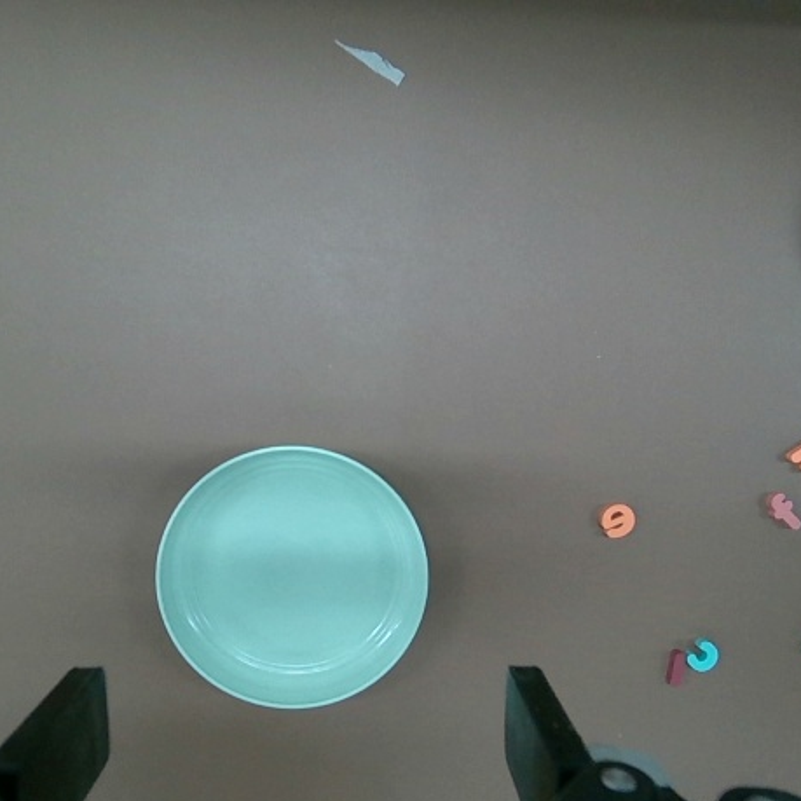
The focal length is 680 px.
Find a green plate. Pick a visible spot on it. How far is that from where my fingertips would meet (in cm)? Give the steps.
Where the fingertips would meet: at (308, 682), depth ≈ 16.4 cm
Green plate: at (294, 559), depth ≈ 51.4 cm
Forward = object depth − fingertip depth = 51.4 − 16.4 = 35.0 cm
Right of the fingertips ≈ -3.3 cm
Down from the fingertips ≈ 3.9 cm
Distance = √(forward² + right² + down²) = √(35.0² + (-3.3)² + 3.9²) = 35.4 cm
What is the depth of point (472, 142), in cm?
48.4
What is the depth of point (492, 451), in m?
0.512
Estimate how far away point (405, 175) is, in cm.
48.5
